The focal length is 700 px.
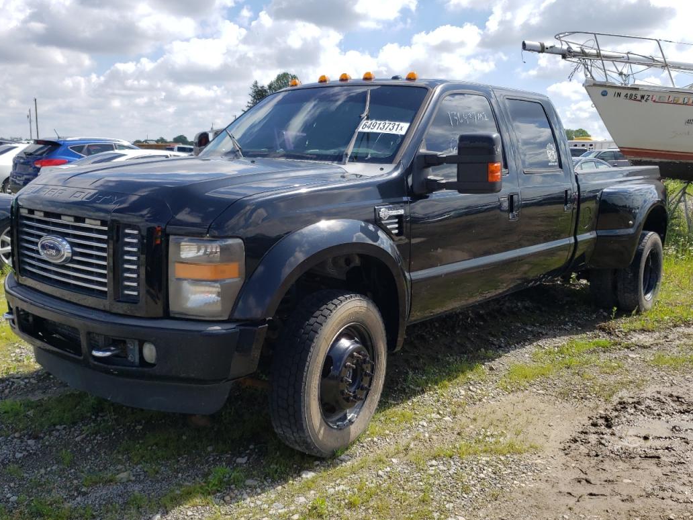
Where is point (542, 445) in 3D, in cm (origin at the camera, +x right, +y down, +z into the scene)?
(109, 103, 386)

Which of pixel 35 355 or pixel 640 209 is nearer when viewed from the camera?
pixel 35 355

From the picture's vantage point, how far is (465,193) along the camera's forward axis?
13.2 feet

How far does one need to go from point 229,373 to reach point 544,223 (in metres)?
2.98

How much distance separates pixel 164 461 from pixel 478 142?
2.33m

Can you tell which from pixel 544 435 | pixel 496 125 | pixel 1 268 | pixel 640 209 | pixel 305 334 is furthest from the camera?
pixel 1 268

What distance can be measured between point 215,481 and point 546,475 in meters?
1.64

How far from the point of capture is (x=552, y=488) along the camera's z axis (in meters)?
3.36

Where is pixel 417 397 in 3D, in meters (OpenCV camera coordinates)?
(0.46, 0.89, 4.52)

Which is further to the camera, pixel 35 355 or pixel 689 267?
pixel 689 267

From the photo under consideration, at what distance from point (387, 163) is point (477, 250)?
93cm

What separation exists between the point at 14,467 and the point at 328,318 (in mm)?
1740

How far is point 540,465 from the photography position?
361cm

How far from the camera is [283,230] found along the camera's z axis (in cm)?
328

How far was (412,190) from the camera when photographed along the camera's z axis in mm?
4005

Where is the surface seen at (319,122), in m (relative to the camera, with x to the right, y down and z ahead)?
(-0.18, -0.88, 4.48)

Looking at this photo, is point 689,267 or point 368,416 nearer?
point 368,416

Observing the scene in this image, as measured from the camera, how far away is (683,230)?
1202cm

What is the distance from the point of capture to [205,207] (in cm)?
313

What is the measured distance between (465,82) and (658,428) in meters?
2.52

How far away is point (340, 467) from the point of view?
3.54 m

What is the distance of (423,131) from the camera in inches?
167

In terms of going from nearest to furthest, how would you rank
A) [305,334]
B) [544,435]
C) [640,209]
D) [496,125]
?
[305,334] → [544,435] → [496,125] → [640,209]
